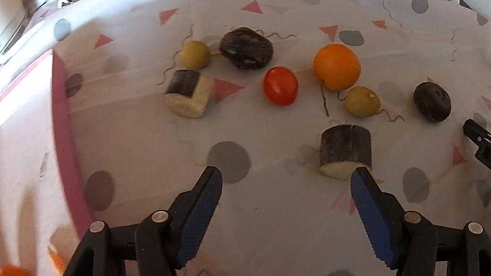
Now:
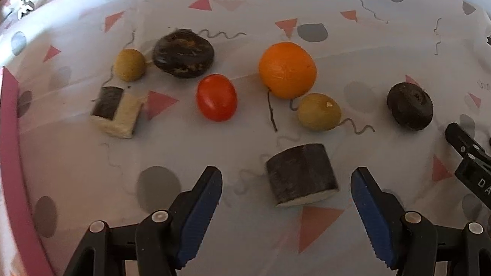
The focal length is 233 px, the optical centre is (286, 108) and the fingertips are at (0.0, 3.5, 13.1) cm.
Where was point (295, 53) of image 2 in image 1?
[345, 52]
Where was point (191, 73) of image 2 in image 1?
[255, 65]
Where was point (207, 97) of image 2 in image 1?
[275, 84]
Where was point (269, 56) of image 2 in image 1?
[324, 54]
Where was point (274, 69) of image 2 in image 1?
[330, 65]
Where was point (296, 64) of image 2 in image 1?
[347, 62]
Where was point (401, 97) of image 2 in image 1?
[425, 93]
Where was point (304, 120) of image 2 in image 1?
[351, 107]
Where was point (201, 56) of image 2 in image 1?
[266, 51]
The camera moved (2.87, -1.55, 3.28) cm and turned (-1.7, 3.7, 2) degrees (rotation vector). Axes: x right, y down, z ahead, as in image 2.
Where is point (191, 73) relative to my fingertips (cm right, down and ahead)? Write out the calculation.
Same point in image 1: (255, 65)
Lens distortion: too large to triangulate
Depth ≈ 15.1 cm
Right of the camera ≈ -6.6 cm
Down from the camera ≈ -2.4 cm
From the fingertips = (right, down, depth) - fingertips = (-6.6, -2.4, 15.1) - (0.0, 3.5, 13.1) = (-6.6, -5.9, 2.0) cm
Is that point where the fingertips would close? no
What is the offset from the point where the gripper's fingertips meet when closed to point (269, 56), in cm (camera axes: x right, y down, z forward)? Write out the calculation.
Same point in image 1: (324, 54)
Lens distortion: small
Corrected for the turn = (324, 54) rotated by (1.7, -3.7, -2) degrees = (307, 46)
Shift in x = 307 - 269 = 38 px
Pixels from centre = 307 - 286 = 21 px
Depth = (focal length × move right - pixels from centre × move ahead) / shift = (233 × 2.87 - 21 × 3.28) / 38 = (668.71 - 68.88) / 38 = 599.83 / 38 = 15.8 cm
Right of the camera = (x - centre x) × depth / focal length = (269 - 286) × 15.8 / 233 = -1.2 cm
Down from the camera = (y - centre y) × depth / focal length = (56 - 108) × 15.8 / 233 = -3.5 cm
From the fingertips = (right, down, depth) - fingertips = (-1.2, -3.5, 15.8) - (0.0, 3.5, 13.1) = (-1.2, -7.0, 2.7) cm
Is that point where the fingertips would close? no
